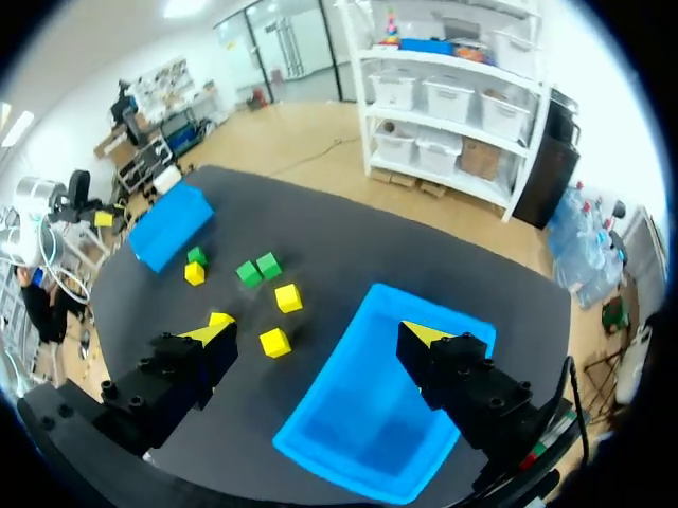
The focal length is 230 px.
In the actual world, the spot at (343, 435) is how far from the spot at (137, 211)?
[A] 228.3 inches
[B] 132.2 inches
[B] 132.2 inches
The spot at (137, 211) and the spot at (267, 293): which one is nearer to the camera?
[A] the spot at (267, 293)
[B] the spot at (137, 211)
[A] the spot at (267, 293)
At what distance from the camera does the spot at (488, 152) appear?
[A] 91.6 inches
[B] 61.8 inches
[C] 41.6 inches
[C] 41.6 inches
